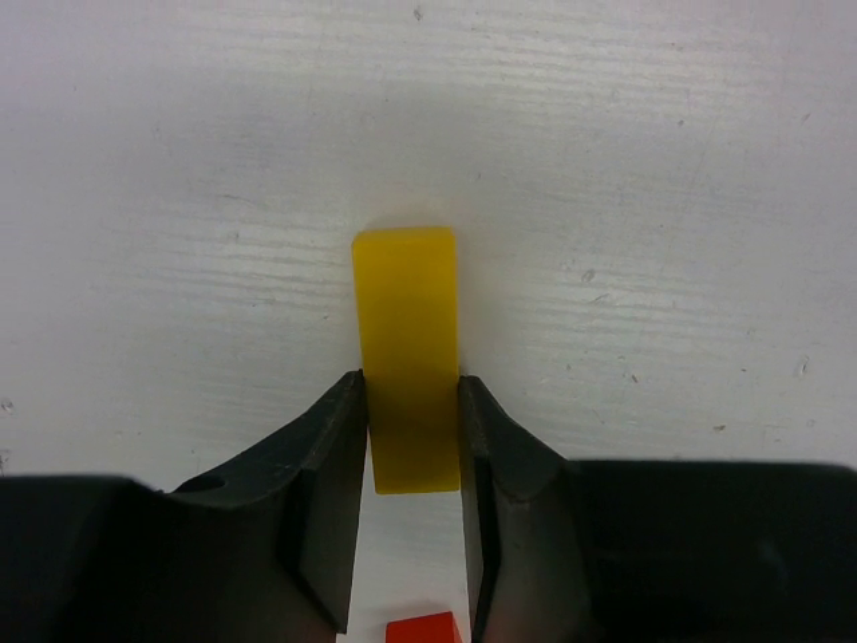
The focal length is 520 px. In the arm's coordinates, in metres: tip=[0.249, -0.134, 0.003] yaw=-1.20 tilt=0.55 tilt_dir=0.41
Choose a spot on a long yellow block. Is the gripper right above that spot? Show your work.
Long yellow block: at (409, 347)
Spot straight below the gripper: (408, 411)
Offset right in the picture ≈ 0.001 m
Offset up in the picture ≈ 0.022 m
Picture right, in the arm's axes = (cos(yaw), sin(yaw)) = (cos(-1.20), sin(-1.20)) = (0.362, -0.932)
Picture up, in the arm's axes = (-sin(yaw), cos(yaw)) = (0.932, 0.362)
Move = offset right · picture right + offset up · picture up = 0.001 · (0.362, -0.932) + 0.022 · (0.932, 0.362) = (0.021, 0.007) m
New position = tip + move = (0.249, -0.134) + (0.021, 0.007) = (0.270, -0.127) m
Distance to move = √(0.021² + 0.007²) = 0.022 m
Lined up (within 0.02 m)? 0.022 ≥ 0.02, so no
